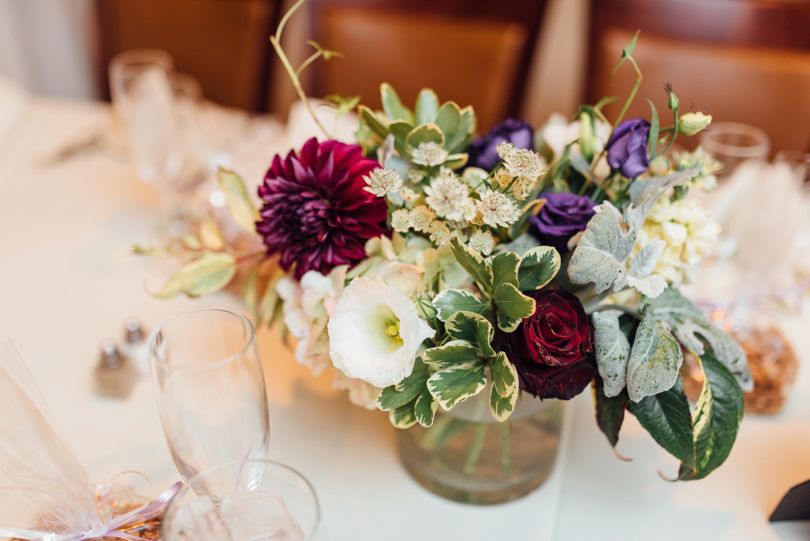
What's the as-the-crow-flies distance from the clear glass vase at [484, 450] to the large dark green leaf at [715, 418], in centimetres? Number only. 16.6
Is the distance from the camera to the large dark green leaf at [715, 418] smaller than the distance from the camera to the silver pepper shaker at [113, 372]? Yes.
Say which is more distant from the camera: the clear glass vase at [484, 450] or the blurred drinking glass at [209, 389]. clear glass vase
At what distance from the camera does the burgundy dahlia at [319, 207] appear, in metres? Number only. 0.610
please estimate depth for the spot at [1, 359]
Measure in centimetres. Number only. 55.9
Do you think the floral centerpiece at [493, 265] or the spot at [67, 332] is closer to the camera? floral centerpiece at [493, 265]
